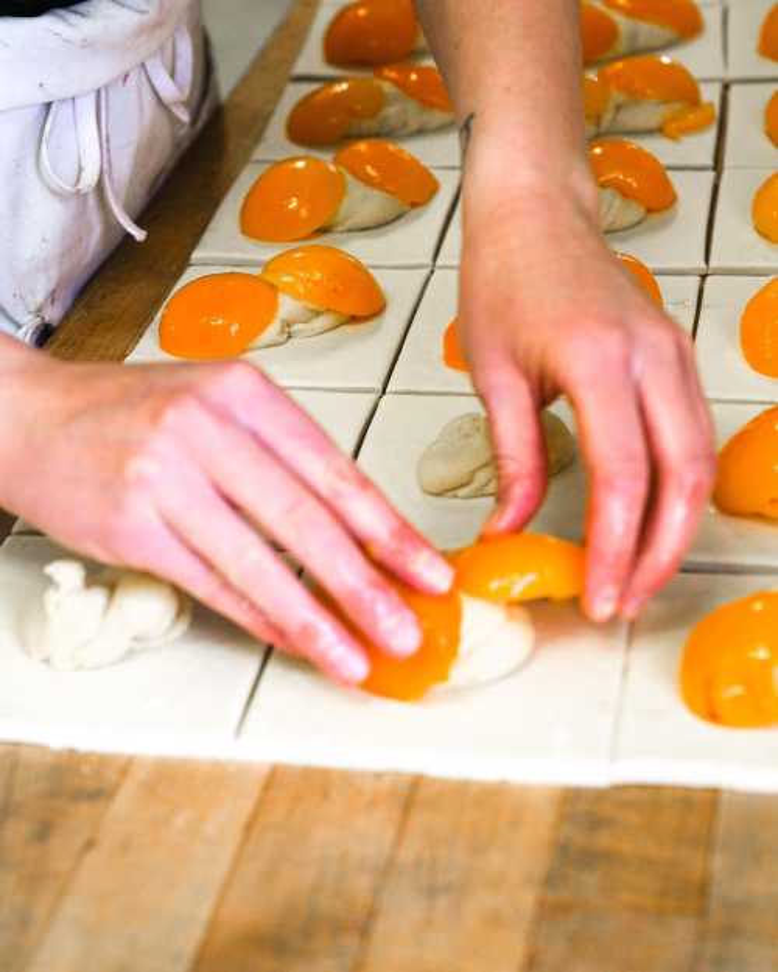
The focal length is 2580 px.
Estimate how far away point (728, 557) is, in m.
0.79
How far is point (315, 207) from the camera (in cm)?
99.6
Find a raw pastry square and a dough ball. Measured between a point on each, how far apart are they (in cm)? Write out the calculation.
Raw pastry square: pixel (456, 723), depth ≈ 73.6 cm
Dough ball: pixel (100, 616), depth ≈ 76.7 cm
Difference in the image plane ≈ 10.9 cm
Depth difference = 76.7 - 73.6 = 3.1 cm
Straight-line distance = √(difference in the image plane² + depth difference²) = √(10.9² + 3.1²) = 11.3 cm
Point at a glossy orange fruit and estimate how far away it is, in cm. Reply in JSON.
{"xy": [520, 568], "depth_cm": 74.7}
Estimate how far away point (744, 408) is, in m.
0.87
